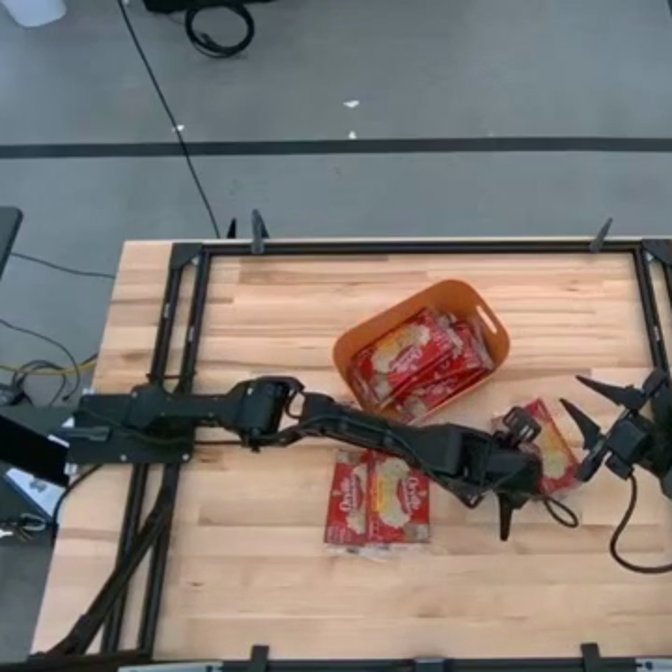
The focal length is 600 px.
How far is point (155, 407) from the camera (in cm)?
88.9
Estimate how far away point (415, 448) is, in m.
0.771
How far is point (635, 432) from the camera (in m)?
0.731
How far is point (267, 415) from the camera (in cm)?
76.3
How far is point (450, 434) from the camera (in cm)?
79.1
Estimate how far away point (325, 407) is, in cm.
74.3
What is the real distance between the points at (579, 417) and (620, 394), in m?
0.066
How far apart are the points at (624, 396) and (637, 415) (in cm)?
3.7
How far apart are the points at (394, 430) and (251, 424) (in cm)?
18.2
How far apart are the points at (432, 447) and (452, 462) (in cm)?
3.3
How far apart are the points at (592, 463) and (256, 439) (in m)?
0.442
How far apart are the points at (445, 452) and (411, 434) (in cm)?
5.0
